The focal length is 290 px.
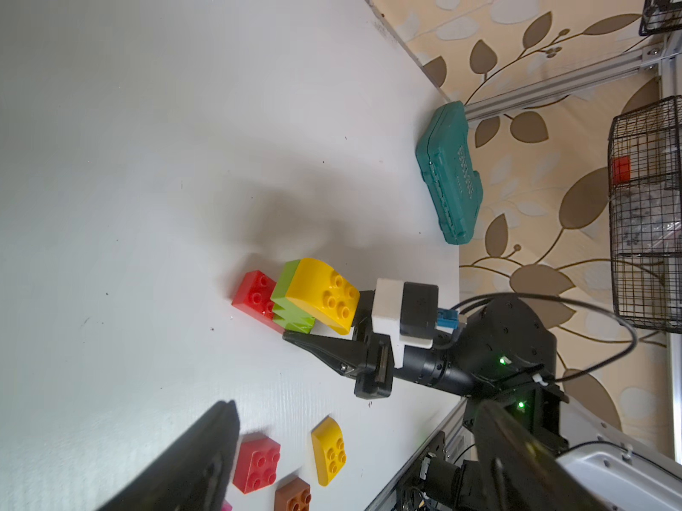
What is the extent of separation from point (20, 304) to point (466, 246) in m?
0.841

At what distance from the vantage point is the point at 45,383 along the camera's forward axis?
0.584ft

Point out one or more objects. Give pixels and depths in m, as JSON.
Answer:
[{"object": "yellow brick", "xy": [325, 291], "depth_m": 0.230}, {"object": "red brick", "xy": [254, 294], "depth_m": 0.260}, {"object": "lime green brick", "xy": [288, 305], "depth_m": 0.241}]

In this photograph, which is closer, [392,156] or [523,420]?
[523,420]

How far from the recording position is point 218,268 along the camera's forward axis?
256 millimetres

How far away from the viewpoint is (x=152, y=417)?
21.8cm

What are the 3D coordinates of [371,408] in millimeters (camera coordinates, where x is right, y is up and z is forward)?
(47, -215, 426)

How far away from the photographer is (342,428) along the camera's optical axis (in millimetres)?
376

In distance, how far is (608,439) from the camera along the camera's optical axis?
251 millimetres

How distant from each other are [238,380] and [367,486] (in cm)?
28.5

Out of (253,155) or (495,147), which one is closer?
(253,155)

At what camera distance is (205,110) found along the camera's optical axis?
9.86 inches

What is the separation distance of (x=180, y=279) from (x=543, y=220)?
2.561 ft

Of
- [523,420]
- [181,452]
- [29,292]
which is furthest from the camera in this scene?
[523,420]

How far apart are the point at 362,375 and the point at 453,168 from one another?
0.439 m

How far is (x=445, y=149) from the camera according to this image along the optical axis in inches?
20.52

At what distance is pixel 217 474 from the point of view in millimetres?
86

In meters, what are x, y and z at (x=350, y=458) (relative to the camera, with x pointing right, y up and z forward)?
(0.013, -0.257, 0.386)
